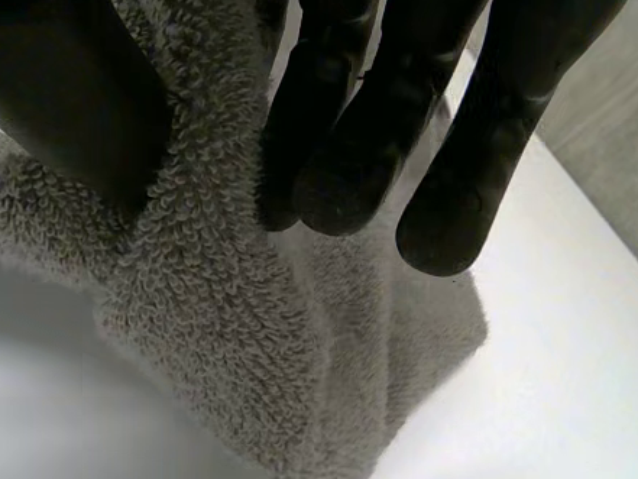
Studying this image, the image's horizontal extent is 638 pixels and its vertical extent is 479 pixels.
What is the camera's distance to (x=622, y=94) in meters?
0.624

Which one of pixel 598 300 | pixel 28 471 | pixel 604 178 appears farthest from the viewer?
pixel 604 178

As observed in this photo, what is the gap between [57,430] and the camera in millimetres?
170

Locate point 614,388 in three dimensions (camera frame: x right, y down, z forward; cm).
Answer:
(20.0, 10.2, 40.1)

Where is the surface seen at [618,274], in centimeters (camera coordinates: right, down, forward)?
(27.7, 3.3, 55.7)

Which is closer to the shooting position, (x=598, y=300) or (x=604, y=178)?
(x=598, y=300)

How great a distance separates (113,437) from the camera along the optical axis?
179mm

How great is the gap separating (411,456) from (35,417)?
15.9 centimetres

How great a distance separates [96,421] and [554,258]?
0.408 meters

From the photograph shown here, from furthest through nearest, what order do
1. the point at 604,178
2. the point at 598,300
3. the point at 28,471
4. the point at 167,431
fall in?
the point at 604,178
the point at 598,300
the point at 167,431
the point at 28,471

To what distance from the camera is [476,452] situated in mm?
277

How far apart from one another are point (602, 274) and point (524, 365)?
0.227 m

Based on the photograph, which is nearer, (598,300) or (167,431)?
(167,431)

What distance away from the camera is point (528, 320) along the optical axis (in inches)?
15.39

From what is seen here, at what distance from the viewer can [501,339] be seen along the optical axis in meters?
0.355

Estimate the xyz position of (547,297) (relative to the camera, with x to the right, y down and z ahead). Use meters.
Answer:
(0.165, 0.043, 0.430)

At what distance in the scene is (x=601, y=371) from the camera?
40.7 centimetres

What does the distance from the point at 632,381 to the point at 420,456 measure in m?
0.248

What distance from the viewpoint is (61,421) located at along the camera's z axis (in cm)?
17.3

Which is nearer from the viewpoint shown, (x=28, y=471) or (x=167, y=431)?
(x=28, y=471)

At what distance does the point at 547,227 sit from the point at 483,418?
0.885ft

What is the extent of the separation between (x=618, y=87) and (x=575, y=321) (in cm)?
31.5

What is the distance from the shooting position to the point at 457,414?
28.7 centimetres
